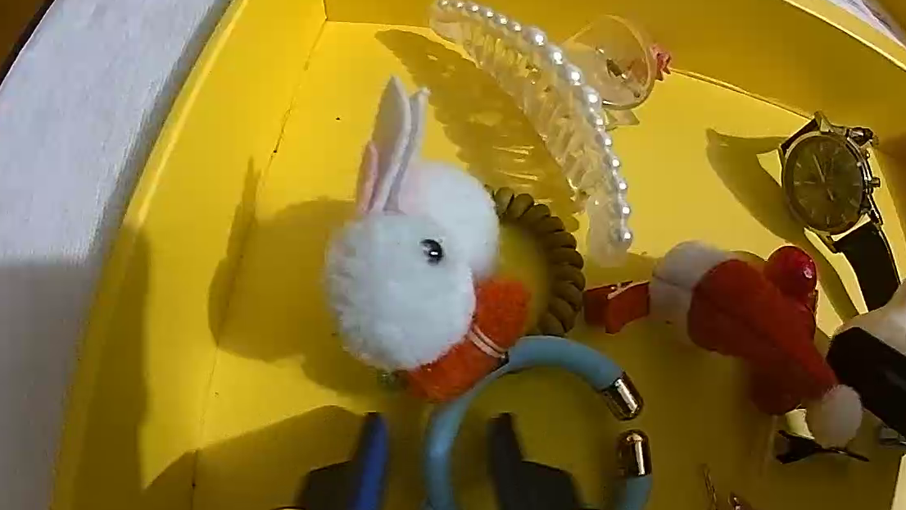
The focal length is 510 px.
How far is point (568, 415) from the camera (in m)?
0.130
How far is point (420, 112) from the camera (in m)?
0.093
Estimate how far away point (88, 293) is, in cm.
13.2
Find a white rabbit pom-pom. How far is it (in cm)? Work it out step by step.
Pixel: (403, 306)
Edges: (374, 215), (426, 362)
Apparent size = √((426 − 374)² + (362 − 215)²) = 156 px
True size ≈ 2.8 cm
Depth = focal length × true size ÷ apparent size = 510 × 2.8 ÷ 156 = 9.2 cm
